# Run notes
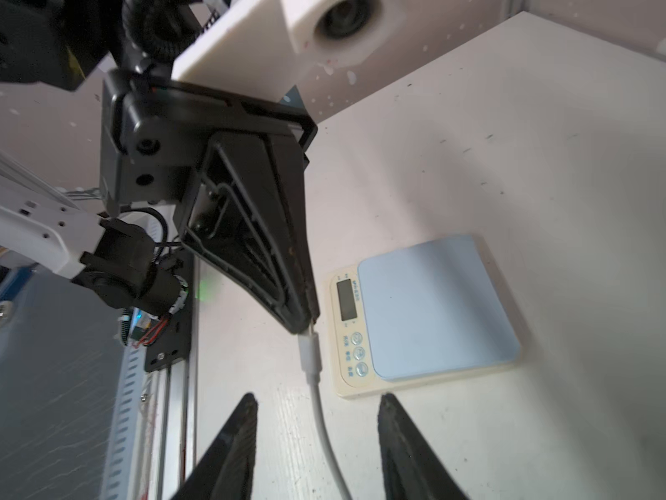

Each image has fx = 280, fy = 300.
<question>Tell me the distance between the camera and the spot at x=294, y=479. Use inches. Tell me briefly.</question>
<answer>Approximately 10.8 in.</answer>
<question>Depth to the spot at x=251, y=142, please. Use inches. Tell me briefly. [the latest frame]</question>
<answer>It's roughly 4.6 in from the lens.</answer>
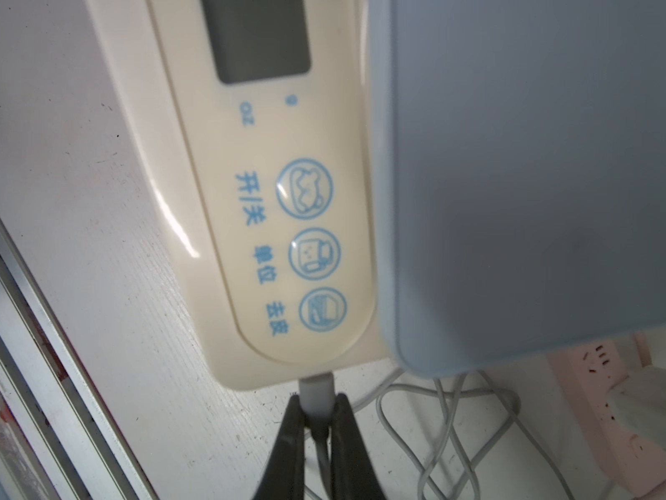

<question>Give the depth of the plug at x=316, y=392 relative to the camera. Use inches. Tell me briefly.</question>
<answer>Maybe 3.2 in.</answer>
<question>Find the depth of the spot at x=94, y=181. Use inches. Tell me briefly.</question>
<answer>9.1 in, roughly.</answer>
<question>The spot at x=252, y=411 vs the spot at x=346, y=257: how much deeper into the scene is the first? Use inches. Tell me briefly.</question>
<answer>It's 6.9 in deeper.</answer>
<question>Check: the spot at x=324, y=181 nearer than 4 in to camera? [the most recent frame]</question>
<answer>Yes</answer>
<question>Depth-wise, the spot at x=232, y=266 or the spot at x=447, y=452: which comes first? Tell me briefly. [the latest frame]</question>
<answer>Looks like the spot at x=232, y=266.</answer>
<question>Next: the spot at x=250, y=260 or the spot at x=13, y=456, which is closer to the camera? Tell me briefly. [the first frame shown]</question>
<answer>That's the spot at x=250, y=260.</answer>
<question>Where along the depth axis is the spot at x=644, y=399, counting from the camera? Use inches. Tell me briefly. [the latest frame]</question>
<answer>The camera is 9.3 in from the spot at x=644, y=399.</answer>
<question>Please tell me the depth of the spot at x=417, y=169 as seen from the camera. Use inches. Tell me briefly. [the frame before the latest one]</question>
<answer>Depth: 16.6 in.</answer>
